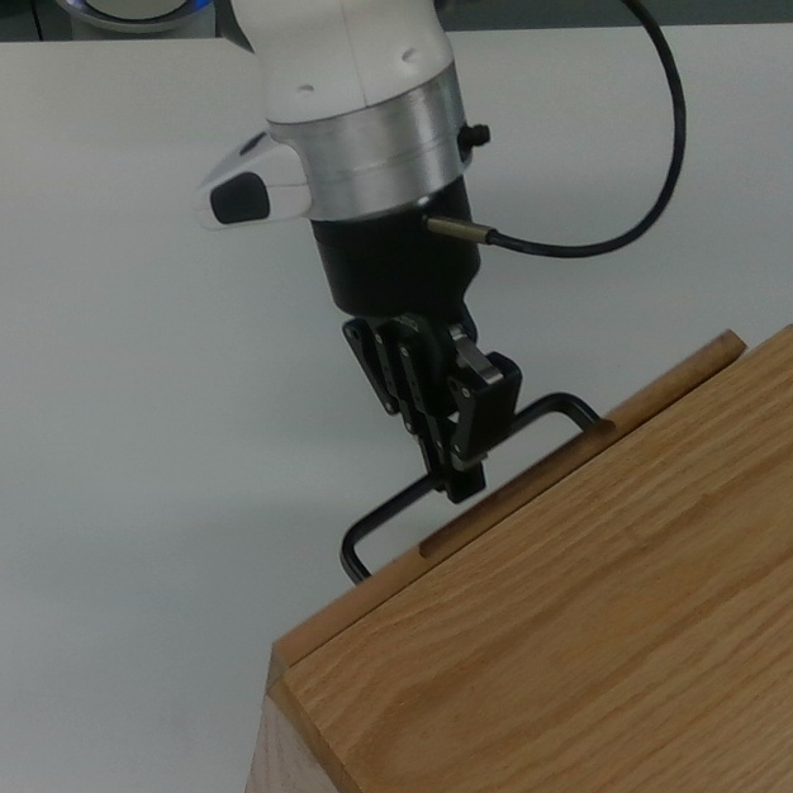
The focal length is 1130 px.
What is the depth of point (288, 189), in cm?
51.5
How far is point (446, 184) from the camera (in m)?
0.540
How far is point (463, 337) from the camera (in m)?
0.544
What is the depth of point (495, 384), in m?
0.531
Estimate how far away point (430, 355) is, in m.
0.555
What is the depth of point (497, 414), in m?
0.552
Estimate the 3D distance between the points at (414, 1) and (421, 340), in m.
0.158
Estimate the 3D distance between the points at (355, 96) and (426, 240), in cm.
7.7
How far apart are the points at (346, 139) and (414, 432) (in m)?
0.186
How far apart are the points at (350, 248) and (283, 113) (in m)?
0.069
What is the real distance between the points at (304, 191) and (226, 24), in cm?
9.7
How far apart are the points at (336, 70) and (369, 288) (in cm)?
10.3
